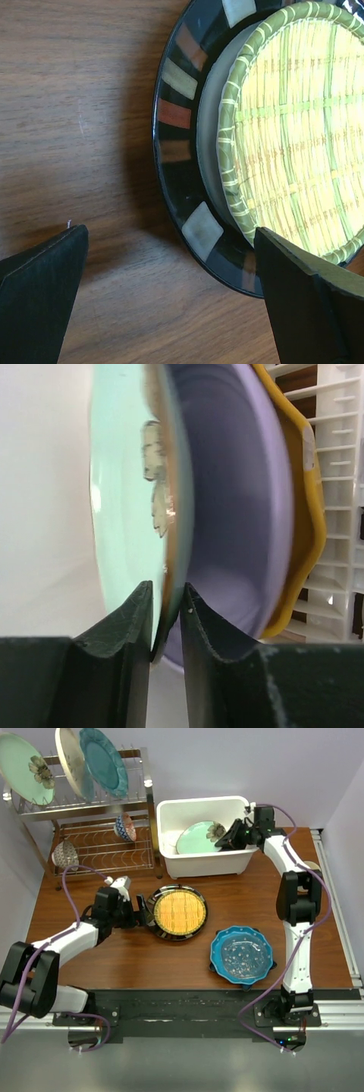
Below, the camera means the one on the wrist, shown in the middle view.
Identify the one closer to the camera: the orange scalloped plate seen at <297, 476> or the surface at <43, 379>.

orange scalloped plate seen at <297, 476>

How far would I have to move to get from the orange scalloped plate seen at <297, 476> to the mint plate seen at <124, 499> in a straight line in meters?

0.125

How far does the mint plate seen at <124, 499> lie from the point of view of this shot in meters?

0.223

